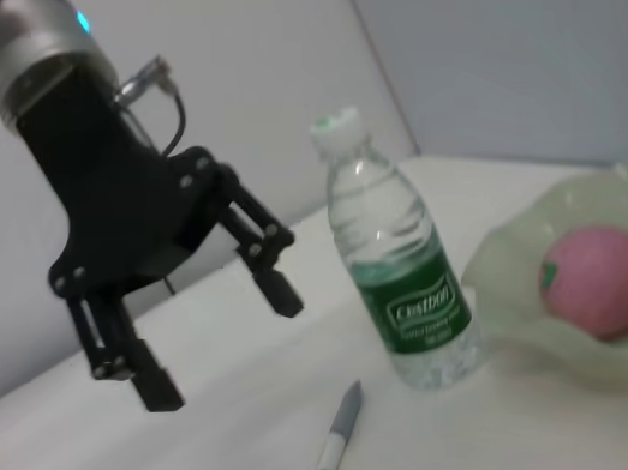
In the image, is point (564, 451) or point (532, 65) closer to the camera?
point (564, 451)

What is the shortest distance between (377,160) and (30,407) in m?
0.48

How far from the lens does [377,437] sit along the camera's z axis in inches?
17.18

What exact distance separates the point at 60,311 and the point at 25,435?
0.17 m

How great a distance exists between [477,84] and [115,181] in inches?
19.86

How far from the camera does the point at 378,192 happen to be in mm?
418

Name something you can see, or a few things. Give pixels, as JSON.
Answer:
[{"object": "capped water bottle", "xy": [396, 272]}]

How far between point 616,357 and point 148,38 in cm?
61.6

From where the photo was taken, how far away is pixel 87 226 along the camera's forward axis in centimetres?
33.0

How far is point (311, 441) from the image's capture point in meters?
0.46

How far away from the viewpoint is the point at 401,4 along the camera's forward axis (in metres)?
0.78

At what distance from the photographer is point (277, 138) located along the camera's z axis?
0.86 m

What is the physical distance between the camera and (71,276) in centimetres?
33.0

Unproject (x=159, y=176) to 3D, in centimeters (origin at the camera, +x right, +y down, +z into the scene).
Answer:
(-6.8, -2.6, 32.2)

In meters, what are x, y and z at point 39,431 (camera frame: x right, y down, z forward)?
(-0.250, 0.178, 0.660)

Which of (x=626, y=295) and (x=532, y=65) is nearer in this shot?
(x=626, y=295)

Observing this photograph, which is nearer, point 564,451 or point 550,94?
point 564,451

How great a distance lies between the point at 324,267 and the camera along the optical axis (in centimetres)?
71.6
